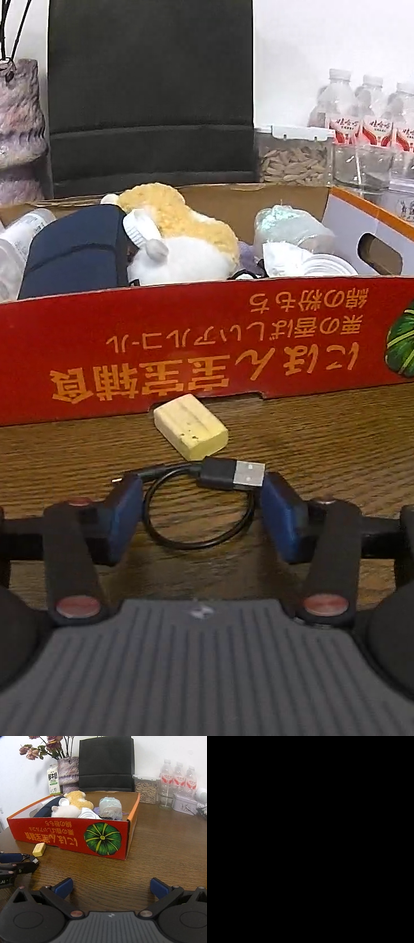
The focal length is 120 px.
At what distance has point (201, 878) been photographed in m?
0.14

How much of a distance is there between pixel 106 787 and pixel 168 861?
0.43 m

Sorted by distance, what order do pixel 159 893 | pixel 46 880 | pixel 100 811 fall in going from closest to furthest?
pixel 159 893 < pixel 46 880 < pixel 100 811

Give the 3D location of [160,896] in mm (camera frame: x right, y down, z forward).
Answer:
(54, 53, 94)

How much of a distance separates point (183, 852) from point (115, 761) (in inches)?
17.03

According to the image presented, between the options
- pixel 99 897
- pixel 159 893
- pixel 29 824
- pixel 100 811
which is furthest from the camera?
pixel 100 811

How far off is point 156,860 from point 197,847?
0.419 ft

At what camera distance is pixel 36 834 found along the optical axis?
0.23 meters

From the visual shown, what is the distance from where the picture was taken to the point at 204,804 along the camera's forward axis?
0.40m

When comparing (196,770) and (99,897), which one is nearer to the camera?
(99,897)

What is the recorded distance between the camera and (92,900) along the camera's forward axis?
0.440 ft

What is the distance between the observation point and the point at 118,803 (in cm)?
28.7

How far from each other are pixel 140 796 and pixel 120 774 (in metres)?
0.13

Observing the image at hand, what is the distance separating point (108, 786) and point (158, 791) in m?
0.21

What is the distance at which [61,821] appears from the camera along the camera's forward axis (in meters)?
0.18

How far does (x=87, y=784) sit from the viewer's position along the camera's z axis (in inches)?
20.55

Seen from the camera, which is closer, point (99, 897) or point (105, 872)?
point (99, 897)

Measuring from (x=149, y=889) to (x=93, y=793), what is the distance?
33.2 centimetres

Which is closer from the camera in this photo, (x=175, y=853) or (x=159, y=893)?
(x=159, y=893)

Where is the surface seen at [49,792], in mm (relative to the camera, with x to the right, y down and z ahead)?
(-396, -349, 747)

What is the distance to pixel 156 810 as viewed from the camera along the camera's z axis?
40.1cm

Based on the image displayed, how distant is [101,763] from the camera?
0.45 meters

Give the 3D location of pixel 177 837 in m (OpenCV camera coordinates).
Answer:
(0.177, -0.009, 0.244)
